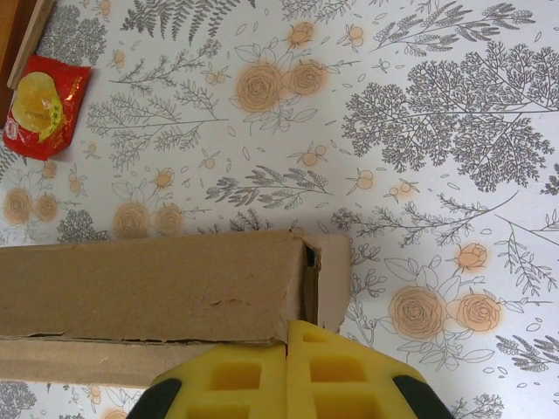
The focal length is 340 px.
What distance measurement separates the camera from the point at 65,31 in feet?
1.163

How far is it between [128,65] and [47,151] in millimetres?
120

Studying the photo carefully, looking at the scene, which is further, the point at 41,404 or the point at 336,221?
the point at 41,404

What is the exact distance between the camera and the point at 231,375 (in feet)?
0.237

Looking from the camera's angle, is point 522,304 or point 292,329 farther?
point 522,304

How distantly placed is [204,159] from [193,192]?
3.1 cm

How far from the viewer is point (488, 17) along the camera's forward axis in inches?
9.69

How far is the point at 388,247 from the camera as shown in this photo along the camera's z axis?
0.258 m

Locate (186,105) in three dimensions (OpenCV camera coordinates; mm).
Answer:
(-88, -95, 311)

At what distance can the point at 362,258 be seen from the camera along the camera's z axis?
0.263 metres

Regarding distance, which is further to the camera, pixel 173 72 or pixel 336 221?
pixel 173 72

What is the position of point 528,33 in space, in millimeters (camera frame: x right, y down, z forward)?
(175, -124, 239)

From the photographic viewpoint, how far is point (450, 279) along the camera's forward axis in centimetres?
24.6

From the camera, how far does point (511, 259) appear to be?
0.235m

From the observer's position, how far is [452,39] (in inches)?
9.92

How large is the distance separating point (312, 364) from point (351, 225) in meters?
0.203

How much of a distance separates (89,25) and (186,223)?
0.234 m

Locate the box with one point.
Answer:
[157, 284]
